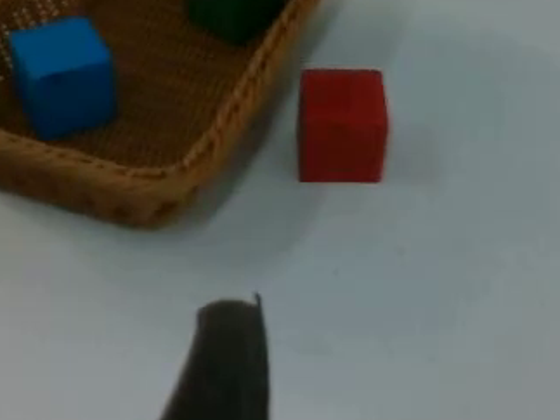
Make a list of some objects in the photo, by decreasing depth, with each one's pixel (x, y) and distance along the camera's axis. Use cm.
- blue cube: [63, 68], 61.6 cm
- red cube: [344, 113], 60.2 cm

